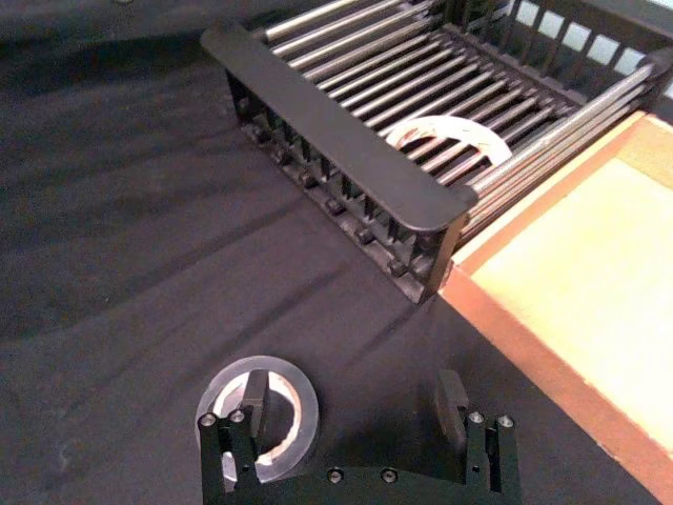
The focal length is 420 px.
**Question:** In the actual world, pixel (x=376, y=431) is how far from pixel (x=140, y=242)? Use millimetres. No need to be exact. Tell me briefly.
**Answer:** 204 millimeters or so.

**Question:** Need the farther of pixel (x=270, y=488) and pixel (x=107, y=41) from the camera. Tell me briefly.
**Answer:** Pixel (x=107, y=41), by depth.

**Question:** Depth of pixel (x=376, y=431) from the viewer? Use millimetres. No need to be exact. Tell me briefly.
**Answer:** Roughly 218 millimeters.

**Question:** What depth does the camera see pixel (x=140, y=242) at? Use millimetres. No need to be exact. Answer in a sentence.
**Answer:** I'd estimate 291 millimeters.

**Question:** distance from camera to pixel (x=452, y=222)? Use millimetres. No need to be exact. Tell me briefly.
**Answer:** Roughly 184 millimeters from the viewpoint.

